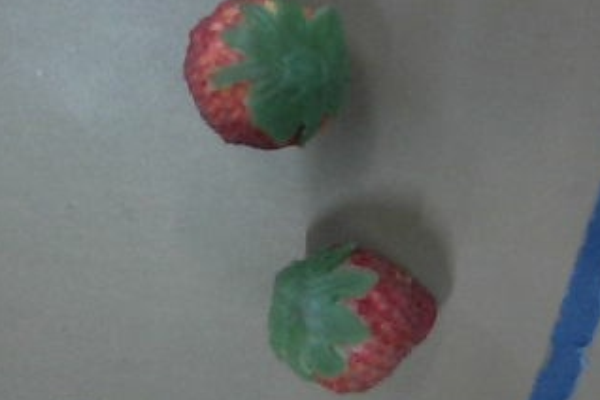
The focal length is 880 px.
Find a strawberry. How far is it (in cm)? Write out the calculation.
Position in the image: (351, 312)
Opposite edges: (289, 267), (398, 363)
Apparent size = sqrt((398 - 289)^2 + (363 - 267)^2) = 145 px
True size: about 3.0 cm
Depth = focal length * true size / apparent size = 880 * 3.0 / 145 = 18.2 cm
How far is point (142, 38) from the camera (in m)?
0.188
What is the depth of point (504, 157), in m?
0.189
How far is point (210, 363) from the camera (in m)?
0.222
